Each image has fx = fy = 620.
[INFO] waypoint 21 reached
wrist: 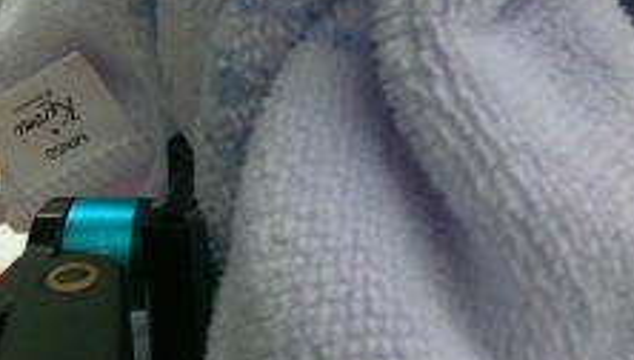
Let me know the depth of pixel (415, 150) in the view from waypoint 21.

6.1 centimeters.

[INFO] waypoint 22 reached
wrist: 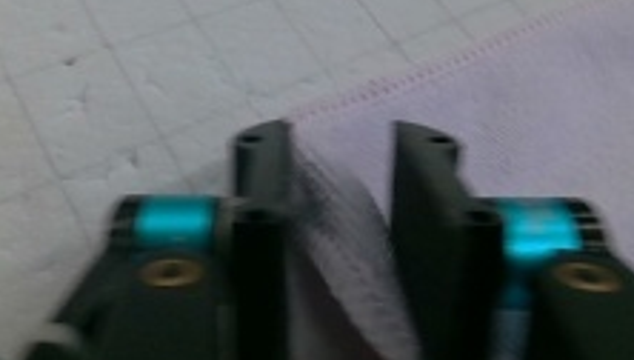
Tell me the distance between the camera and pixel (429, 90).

12.6 centimeters.

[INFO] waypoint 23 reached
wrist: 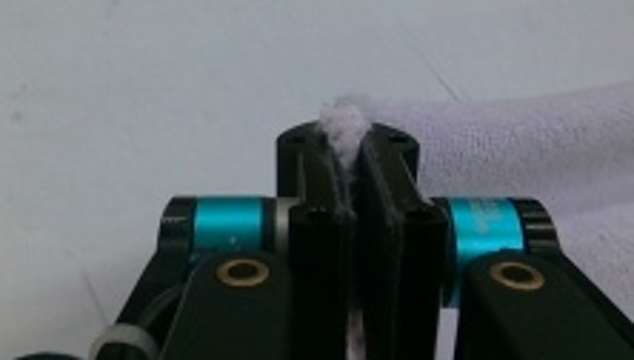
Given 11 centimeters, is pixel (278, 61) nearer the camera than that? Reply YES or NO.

NO.

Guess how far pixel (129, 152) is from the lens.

18.4 centimeters.

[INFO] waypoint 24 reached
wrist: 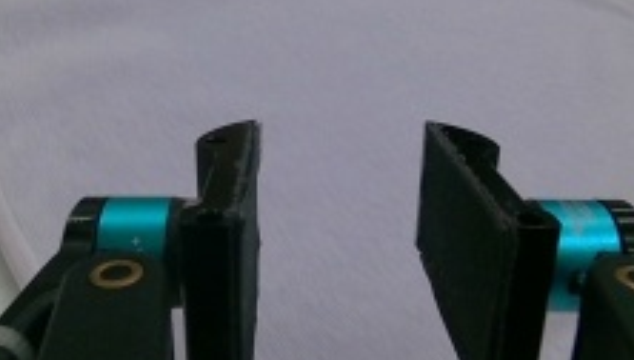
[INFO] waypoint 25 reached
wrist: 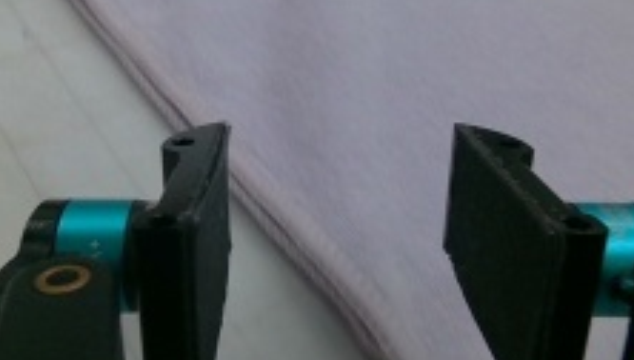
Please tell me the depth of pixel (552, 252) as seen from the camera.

7.2 centimeters.

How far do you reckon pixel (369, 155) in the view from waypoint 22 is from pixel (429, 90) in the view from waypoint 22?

2.5 centimeters.

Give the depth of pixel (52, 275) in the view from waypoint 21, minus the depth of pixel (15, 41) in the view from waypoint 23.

-12.2 centimeters.

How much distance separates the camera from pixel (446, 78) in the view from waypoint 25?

20.4 centimeters.

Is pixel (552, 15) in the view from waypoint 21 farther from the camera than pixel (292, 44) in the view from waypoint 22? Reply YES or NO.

NO.

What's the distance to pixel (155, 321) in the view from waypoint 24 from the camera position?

6.1 centimeters.

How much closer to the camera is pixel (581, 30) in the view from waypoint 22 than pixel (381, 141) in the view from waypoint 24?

7.2 centimeters.

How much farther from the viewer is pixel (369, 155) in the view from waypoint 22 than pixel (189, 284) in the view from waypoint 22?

4.2 centimeters.

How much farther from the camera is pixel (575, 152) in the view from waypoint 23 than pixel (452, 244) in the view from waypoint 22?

11.6 centimeters.

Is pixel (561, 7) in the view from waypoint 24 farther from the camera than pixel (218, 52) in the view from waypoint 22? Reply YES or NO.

YES.

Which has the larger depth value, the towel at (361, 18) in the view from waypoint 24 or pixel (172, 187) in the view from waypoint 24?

The towel at (361, 18) in the view from waypoint 24.

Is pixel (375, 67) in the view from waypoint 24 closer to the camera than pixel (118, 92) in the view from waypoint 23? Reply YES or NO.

NO.

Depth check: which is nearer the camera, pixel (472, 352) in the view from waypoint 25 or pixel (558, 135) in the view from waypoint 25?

Pixel (472, 352) in the view from waypoint 25.

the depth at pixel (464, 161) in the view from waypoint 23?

17.7 centimeters.

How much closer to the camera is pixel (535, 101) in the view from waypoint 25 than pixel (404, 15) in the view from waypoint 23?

4.8 centimeters.

